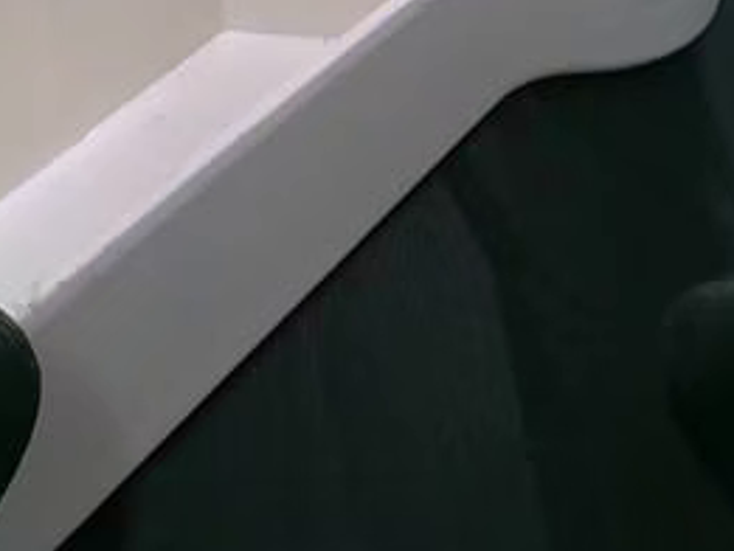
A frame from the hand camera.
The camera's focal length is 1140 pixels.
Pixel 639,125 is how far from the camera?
I'd estimate 192 millimeters.
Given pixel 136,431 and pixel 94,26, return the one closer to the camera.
Pixel 136,431 is closest.
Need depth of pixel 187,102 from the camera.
Approximately 185 millimeters.
